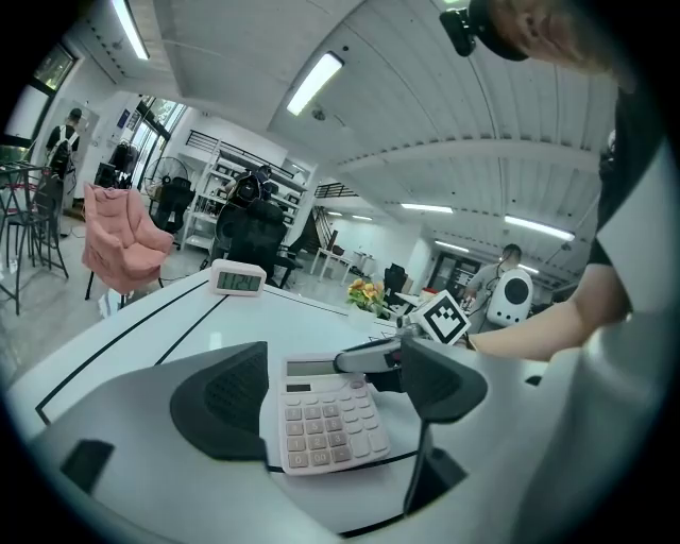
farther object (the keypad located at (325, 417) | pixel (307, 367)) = pixel (307, 367)
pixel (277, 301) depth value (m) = 0.45
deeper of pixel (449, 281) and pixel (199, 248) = pixel (449, 281)
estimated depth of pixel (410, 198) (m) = 3.76
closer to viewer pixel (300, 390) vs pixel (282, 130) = pixel (300, 390)
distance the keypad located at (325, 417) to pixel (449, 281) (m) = 5.85
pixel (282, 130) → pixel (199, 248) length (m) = 2.86
